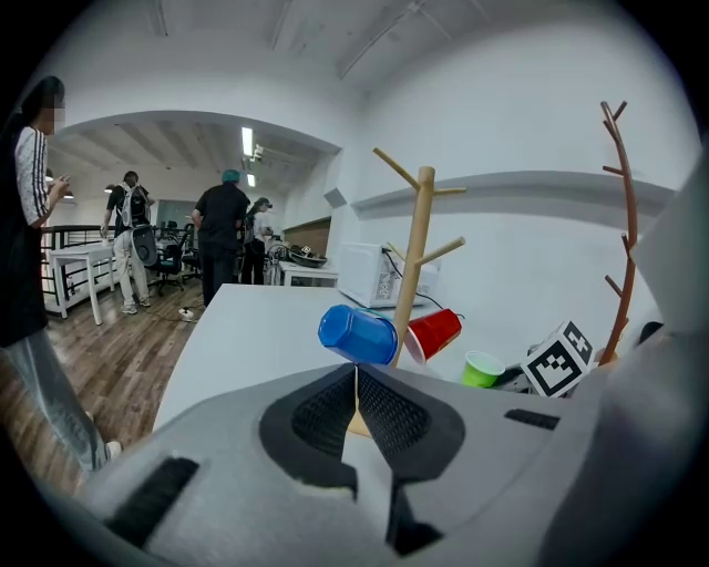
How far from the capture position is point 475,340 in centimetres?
49.1

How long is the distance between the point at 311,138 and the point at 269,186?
13.886ft

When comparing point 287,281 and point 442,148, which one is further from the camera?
point 287,281

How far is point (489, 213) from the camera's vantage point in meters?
0.734

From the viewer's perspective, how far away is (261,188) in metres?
4.653

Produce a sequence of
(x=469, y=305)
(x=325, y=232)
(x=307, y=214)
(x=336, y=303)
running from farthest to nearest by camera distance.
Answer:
(x=307, y=214)
(x=325, y=232)
(x=469, y=305)
(x=336, y=303)

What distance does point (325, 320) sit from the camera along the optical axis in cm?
17.9

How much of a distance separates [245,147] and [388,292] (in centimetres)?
409.6

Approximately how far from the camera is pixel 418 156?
3.242ft

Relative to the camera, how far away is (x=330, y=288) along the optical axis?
90.2cm

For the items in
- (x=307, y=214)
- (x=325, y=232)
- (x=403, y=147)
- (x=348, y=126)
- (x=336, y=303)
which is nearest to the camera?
(x=336, y=303)

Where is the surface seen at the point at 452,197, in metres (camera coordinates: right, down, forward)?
(0.643, -0.543, 0.927)

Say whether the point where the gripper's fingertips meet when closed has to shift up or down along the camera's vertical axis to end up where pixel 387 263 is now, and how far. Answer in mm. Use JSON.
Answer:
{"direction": "up", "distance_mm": 121}

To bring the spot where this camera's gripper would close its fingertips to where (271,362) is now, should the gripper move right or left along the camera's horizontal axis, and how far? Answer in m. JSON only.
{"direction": "left", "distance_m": 0.158}

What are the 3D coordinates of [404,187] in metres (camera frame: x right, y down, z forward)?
(0.373, -0.679, 1.094)

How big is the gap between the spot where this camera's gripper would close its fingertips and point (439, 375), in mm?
296

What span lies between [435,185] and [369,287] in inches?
33.18

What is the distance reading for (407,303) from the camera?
201 millimetres

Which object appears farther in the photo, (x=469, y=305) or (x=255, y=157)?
(x=255, y=157)

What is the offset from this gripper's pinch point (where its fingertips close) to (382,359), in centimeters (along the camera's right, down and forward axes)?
(2.5, 3.5, 6.8)

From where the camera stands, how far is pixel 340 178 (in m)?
1.641

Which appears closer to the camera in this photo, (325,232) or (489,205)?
(489,205)

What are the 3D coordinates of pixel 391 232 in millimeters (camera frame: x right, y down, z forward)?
(331, -428, 1401)

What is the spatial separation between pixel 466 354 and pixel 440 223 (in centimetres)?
98.8

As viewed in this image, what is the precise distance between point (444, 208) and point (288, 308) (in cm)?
109.3

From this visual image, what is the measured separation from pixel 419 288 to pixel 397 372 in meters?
0.668

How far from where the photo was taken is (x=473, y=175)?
680 mm
